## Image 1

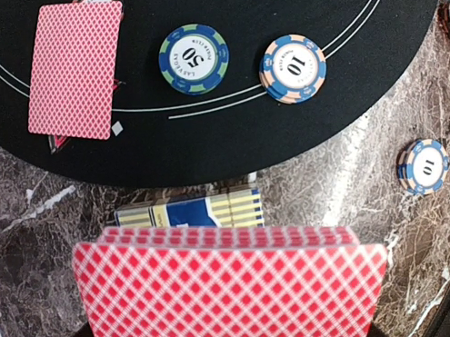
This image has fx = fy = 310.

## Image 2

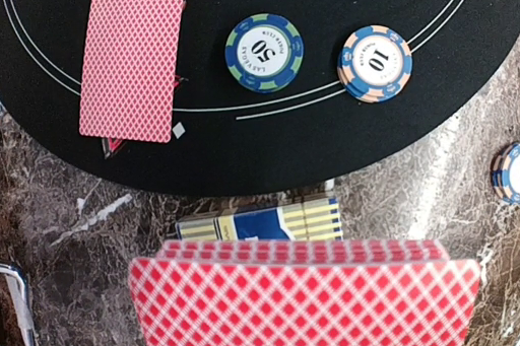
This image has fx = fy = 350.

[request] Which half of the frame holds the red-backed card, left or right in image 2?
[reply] left
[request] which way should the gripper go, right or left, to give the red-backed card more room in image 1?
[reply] right
